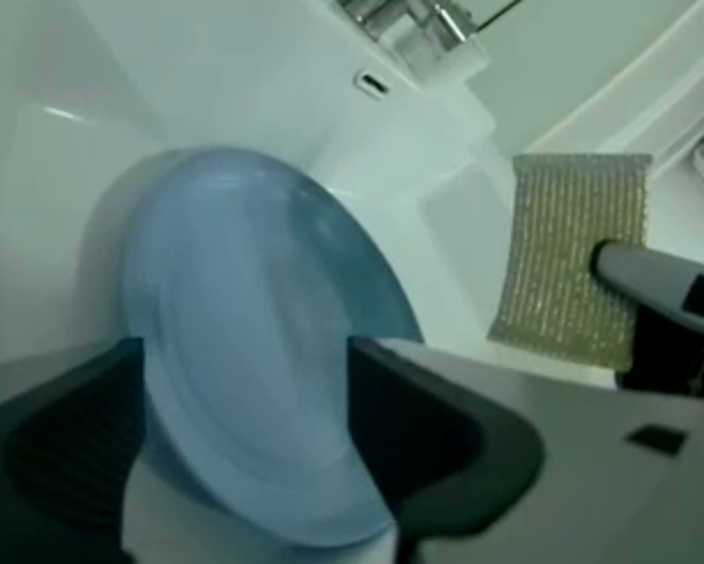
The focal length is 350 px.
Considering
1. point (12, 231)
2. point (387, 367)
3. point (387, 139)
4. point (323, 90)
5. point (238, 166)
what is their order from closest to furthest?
point (387, 367) → point (12, 231) → point (238, 166) → point (323, 90) → point (387, 139)

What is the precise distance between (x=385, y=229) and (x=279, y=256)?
21.3 centimetres

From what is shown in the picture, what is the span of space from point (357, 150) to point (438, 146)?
0.15 m

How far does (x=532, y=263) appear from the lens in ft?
0.70

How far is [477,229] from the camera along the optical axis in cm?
51.1

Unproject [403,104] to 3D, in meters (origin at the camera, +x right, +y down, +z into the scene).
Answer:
(0.059, -0.171, 0.321)

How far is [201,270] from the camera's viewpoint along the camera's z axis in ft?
0.62

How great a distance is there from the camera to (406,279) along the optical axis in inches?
16.41

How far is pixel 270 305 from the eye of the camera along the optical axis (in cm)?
22.2

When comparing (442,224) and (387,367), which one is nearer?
(387,367)

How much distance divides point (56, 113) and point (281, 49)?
150mm

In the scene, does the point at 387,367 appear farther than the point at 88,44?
No

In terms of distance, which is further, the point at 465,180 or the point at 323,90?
the point at 465,180

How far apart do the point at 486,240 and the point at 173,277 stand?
1.463ft

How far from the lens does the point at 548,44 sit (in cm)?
73.5

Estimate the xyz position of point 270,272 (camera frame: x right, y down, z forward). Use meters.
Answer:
(-0.054, -0.005, 0.231)

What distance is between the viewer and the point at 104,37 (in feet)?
0.38

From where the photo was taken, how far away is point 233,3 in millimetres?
144

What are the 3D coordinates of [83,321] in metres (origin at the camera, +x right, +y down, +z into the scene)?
(-0.124, 0.027, 0.138)

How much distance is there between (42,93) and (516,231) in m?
0.29

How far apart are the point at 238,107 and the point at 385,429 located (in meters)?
0.21

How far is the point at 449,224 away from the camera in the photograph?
0.52m

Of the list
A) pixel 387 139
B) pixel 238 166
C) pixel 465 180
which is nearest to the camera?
pixel 238 166
